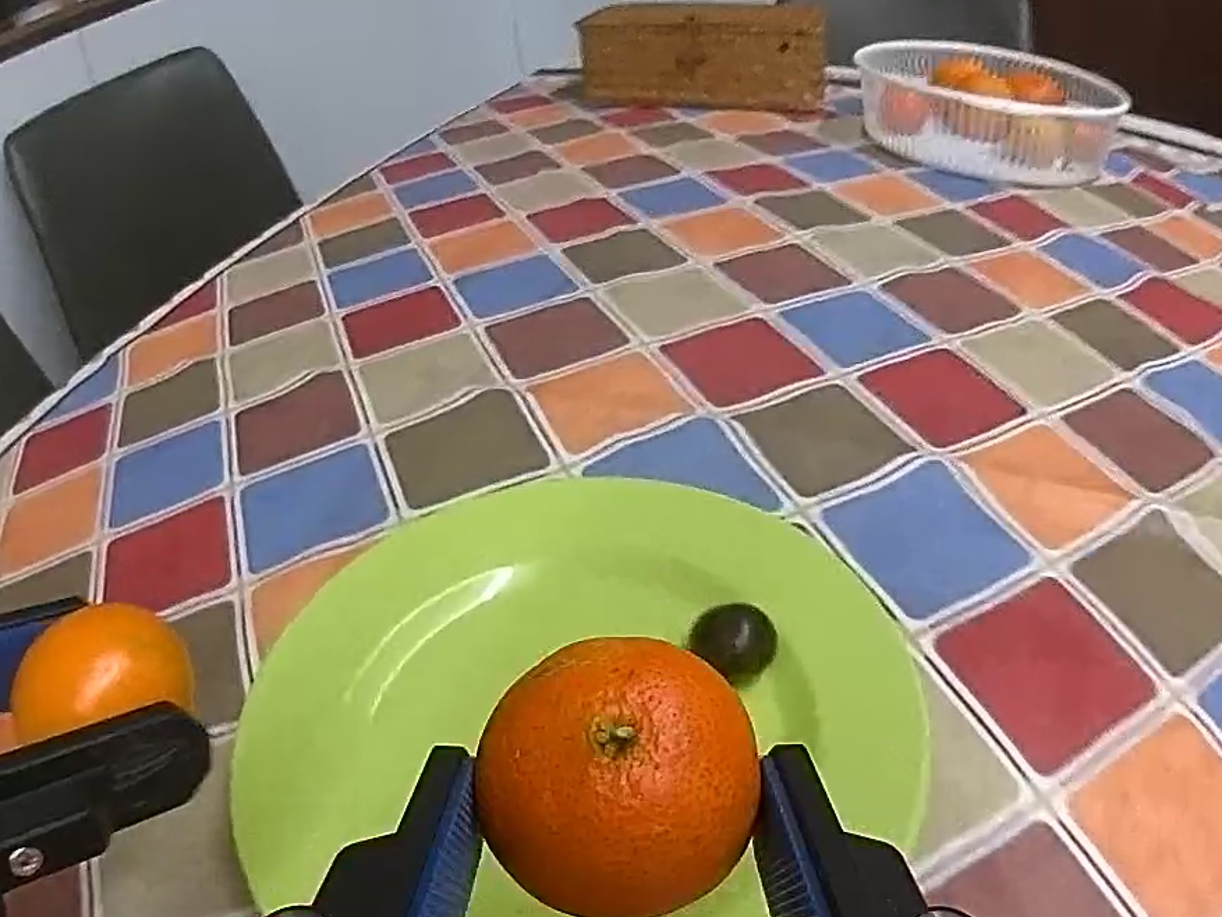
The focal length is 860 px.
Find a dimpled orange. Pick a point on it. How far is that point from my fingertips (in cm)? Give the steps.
Where the fingertips would meet: pixel (625, 774), depth ≈ 12.9 cm
Dimpled orange: pixel (620, 776), depth ≈ 10.5 cm
Ahead = object depth - fingertip depth = 10.5 - 12.9 = -2.4 cm
Right of the fingertips ≈ -0.1 cm
Down from the fingertips ≈ -0.6 cm
Distance = √(ahead² + right² + down²) = √((-2.4)² + (-0.1)² + (-0.6)²) = 2.5 cm
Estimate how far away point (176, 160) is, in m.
0.935
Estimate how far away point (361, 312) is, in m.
0.515
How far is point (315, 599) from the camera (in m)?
0.303
